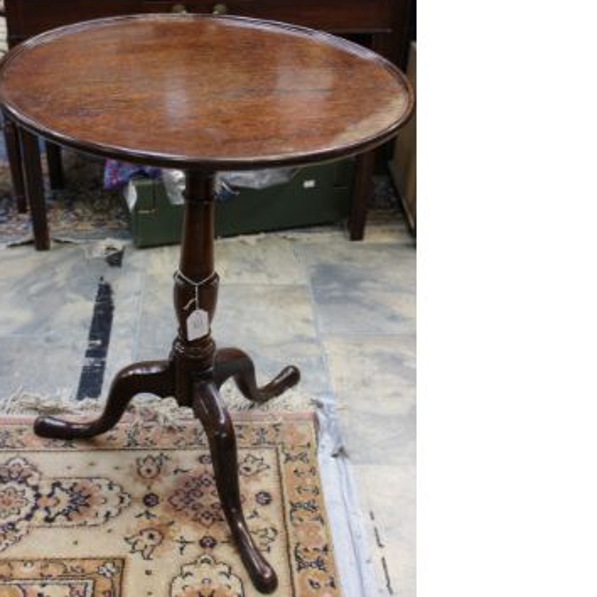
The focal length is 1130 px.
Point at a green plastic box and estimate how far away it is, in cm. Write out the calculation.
Location: (247, 206)
Edge pixels: (129, 220), (349, 193)
Size in pixels = √((349 − 129)² + (220 − 193)²) = 222 px
True size ≈ 51.6 cm
Distance from the camera = focal length × true size / size in pixels = 1130 × 51.6 / 222 = 262.6 cm
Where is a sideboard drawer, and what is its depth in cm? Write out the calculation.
Location: (247, 5)
Edge pixels: (7, 9), (392, 5)
Size in pixels = √((392 − 7)² + (9 − 5)²) = 385 px
True size ≈ 78.7 cm
Distance from the camera = focal length × true size / size in pixels = 1130 × 78.7 / 385 = 231.0 cm
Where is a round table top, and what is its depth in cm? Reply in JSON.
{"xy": [201, 91], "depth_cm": 167.6}
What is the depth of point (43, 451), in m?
2.02
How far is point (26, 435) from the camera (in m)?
2.04
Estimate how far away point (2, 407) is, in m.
2.10
